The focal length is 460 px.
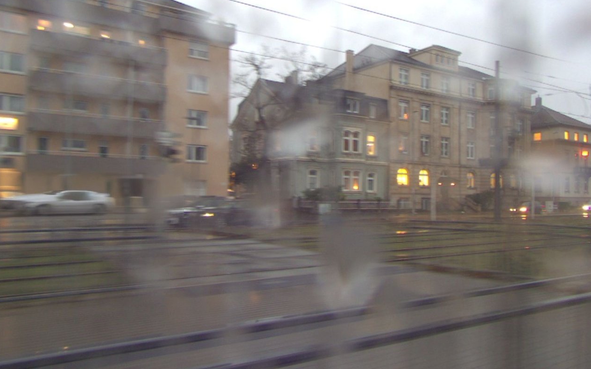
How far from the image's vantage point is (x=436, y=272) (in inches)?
341

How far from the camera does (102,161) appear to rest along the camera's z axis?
33.2m

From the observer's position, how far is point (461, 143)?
193 ft

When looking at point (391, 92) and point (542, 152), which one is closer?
point (391, 92)

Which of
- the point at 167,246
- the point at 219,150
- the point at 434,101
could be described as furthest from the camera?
the point at 434,101

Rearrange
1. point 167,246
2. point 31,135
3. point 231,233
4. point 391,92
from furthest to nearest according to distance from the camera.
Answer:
point 391,92 → point 31,135 → point 231,233 → point 167,246

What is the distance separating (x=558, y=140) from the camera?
71335 mm

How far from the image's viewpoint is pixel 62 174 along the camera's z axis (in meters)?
33.5

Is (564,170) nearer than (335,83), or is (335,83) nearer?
(335,83)

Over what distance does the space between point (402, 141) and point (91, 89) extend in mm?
34418

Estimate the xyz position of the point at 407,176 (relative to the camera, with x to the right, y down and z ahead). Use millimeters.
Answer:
(12832, -925, 53398)

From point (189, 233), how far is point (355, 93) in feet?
115

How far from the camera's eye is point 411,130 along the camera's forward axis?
53.7 m

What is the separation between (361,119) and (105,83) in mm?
25209

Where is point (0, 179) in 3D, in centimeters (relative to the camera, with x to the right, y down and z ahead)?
(-2259, -38, 3434)

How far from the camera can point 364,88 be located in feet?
179

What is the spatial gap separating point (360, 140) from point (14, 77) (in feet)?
102

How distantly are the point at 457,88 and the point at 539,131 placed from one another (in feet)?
77.6

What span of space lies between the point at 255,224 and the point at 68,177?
20.7 meters

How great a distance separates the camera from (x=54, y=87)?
32687mm

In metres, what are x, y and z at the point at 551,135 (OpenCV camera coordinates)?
(39.11, -7.28, 72.00)

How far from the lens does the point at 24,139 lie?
31.7 m

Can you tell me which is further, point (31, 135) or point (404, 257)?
point (31, 135)
